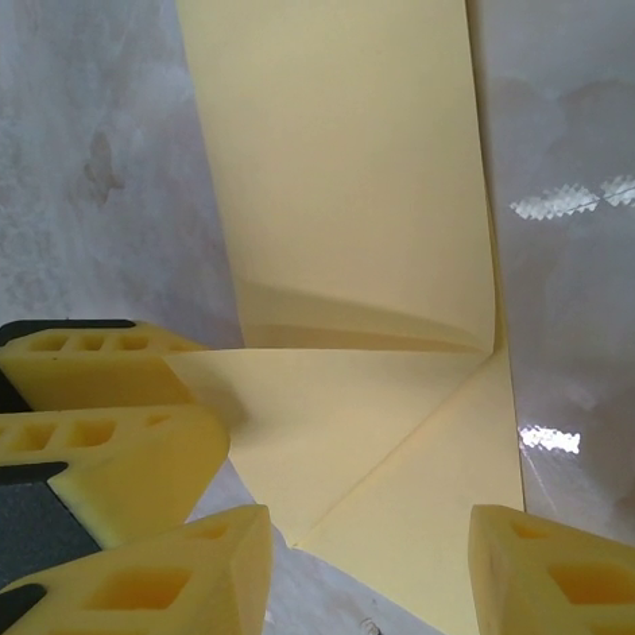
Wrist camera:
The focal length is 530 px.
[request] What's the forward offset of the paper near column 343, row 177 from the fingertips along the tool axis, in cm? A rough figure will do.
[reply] 6
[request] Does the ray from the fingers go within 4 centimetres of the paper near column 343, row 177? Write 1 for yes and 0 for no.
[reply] 0
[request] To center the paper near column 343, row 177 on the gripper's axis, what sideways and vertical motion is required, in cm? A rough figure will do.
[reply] 1 left, 5 up
